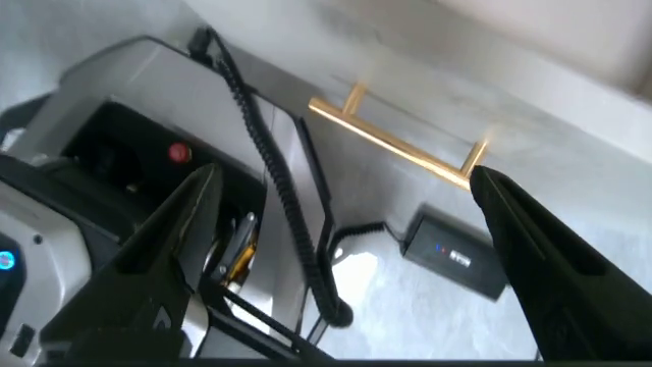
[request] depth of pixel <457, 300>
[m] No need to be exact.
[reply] Looks like 0.72 meters.
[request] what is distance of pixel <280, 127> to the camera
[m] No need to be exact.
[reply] Depth: 0.44 meters.
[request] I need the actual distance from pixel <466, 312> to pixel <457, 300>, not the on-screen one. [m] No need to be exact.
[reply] It comes to 0.04 meters.
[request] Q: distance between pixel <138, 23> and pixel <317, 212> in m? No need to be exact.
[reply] Around 0.62 meters.
